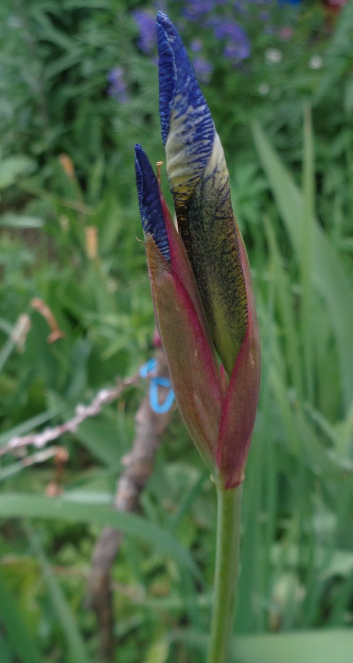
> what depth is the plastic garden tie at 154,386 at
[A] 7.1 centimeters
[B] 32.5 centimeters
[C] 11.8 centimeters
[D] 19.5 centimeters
B
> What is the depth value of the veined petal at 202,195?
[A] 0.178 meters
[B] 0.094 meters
A
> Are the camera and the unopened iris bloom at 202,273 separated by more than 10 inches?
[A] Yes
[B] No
B
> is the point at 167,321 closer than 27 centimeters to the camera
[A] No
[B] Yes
B
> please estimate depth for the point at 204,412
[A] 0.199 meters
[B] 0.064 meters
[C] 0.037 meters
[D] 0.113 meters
A
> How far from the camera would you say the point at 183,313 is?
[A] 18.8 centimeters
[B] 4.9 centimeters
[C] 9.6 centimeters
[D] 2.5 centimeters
A
